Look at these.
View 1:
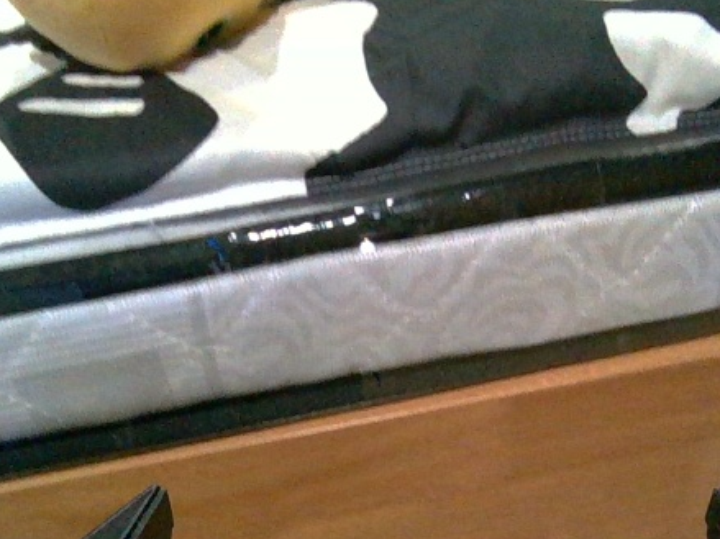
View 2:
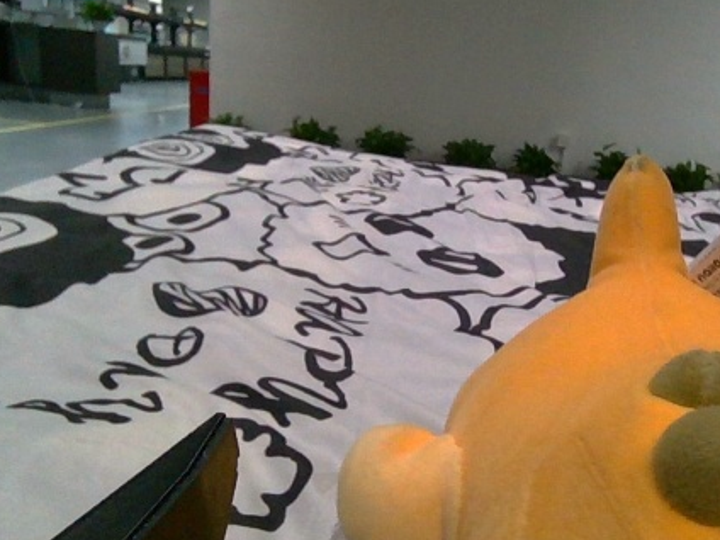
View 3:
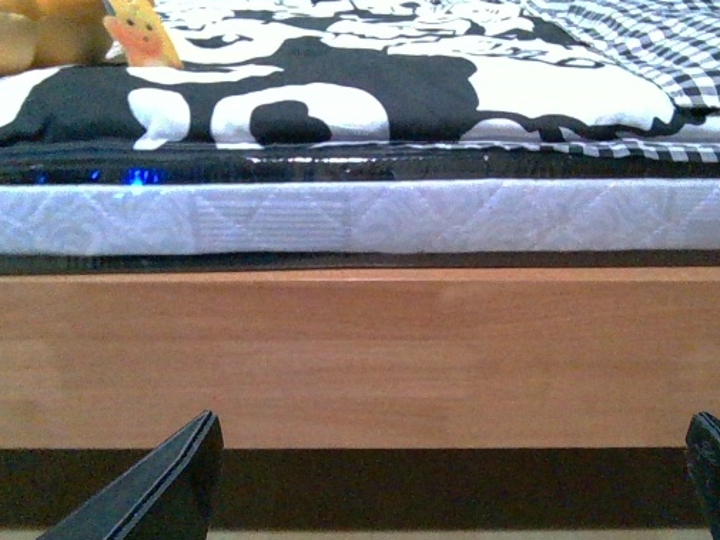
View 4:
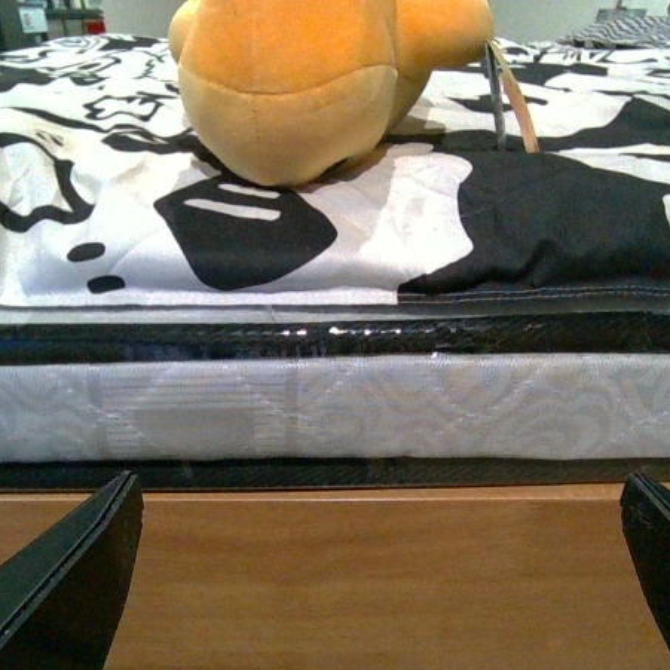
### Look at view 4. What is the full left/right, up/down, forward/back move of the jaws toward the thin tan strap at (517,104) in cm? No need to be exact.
I'd say 10 cm to the right, 3 cm up and 29 cm forward.

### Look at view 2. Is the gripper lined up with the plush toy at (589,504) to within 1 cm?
No.

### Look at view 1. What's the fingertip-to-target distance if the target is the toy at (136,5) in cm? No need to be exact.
21 cm from the fingertips.

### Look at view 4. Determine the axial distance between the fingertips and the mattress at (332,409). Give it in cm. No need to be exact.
Roughly 14 cm.

